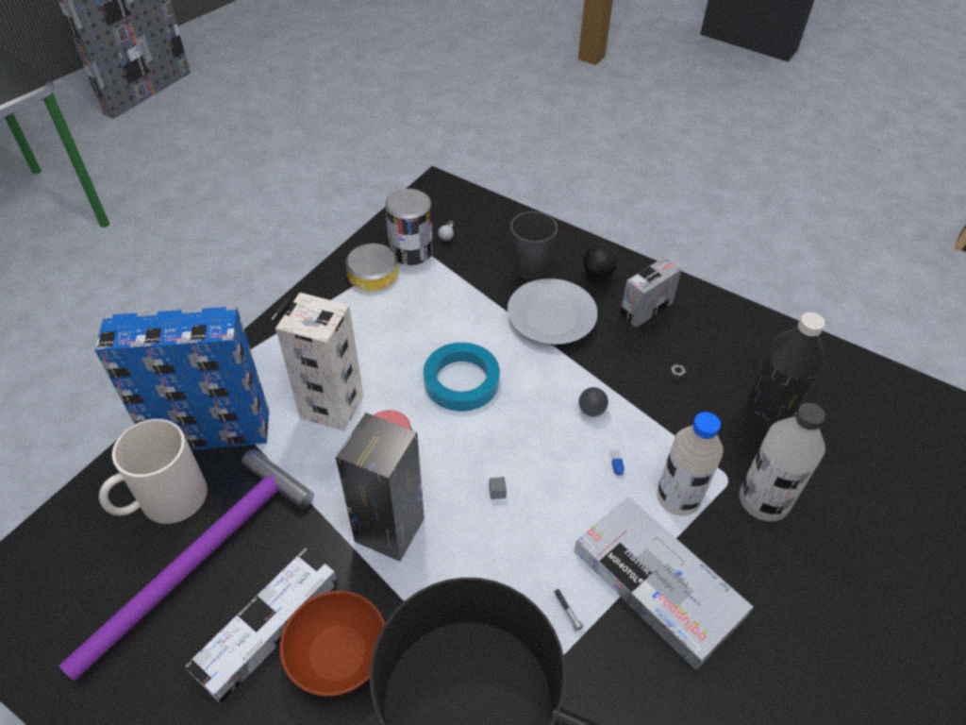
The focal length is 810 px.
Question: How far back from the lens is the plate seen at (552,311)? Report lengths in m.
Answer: 1.30

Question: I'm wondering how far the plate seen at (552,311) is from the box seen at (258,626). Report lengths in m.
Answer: 0.65

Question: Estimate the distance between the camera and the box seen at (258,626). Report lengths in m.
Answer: 0.93

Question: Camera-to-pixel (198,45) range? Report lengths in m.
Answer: 3.05

